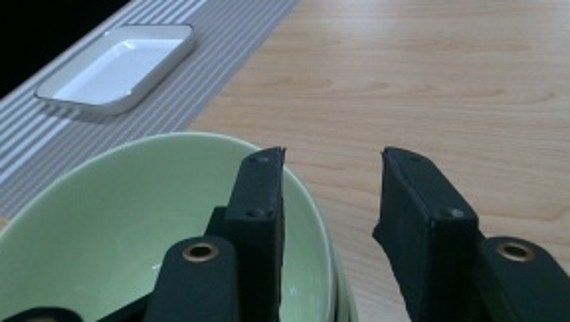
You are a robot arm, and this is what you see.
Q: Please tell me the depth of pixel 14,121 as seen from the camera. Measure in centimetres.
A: 48.3
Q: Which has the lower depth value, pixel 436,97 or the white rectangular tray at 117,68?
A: pixel 436,97
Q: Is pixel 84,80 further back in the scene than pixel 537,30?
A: Yep.
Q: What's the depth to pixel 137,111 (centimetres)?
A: 42.2
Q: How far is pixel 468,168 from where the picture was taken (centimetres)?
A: 26.3
